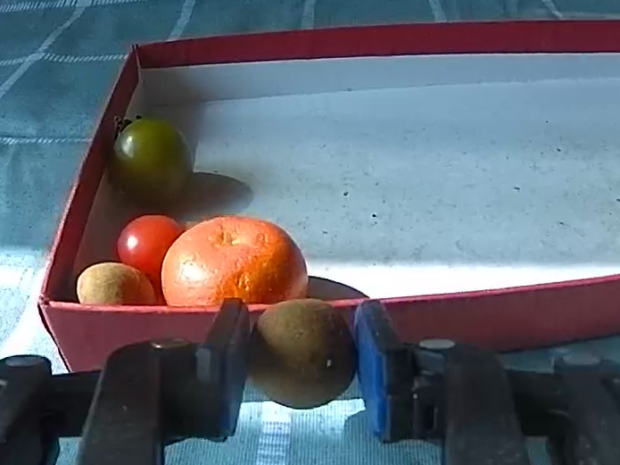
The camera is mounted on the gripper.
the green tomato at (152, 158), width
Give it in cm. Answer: roughly 3.3 cm
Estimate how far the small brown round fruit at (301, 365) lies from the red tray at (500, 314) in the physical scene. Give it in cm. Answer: roughly 8.1 cm
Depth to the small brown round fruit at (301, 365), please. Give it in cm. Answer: roughly 12.5 cm
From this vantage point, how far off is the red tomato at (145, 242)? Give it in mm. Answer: roughly 214 mm
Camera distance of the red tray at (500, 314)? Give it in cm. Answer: roughly 18.2 cm
